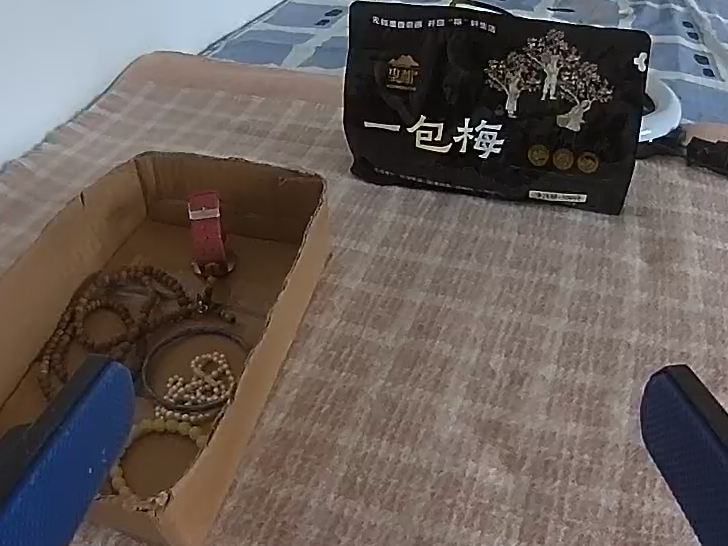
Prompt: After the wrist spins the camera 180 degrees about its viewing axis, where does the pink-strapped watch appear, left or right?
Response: right

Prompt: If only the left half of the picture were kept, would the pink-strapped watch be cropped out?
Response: no

